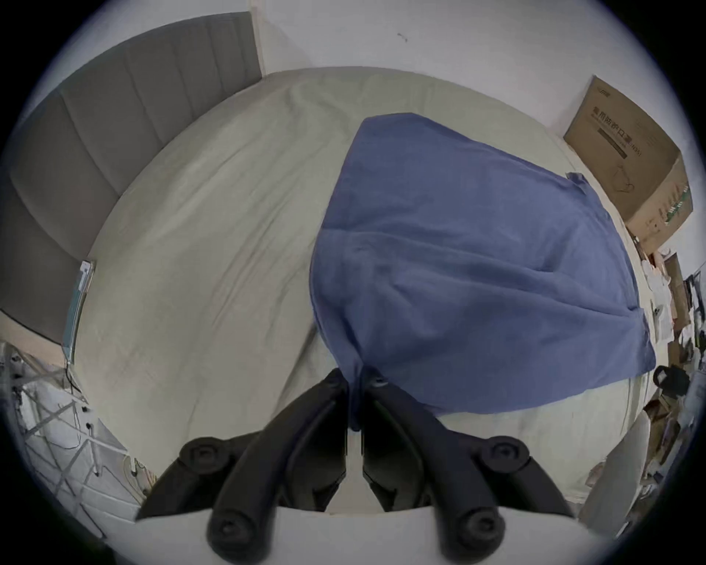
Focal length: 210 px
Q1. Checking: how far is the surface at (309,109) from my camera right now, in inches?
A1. 11.2in.

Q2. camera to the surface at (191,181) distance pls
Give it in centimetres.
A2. 20.7cm.

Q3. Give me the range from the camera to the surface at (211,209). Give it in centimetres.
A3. 18.1cm.

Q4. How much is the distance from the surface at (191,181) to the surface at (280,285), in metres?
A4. 0.226m.

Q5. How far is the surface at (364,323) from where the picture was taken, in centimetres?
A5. 13.3cm.

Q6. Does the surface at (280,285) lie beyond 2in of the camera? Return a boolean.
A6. True

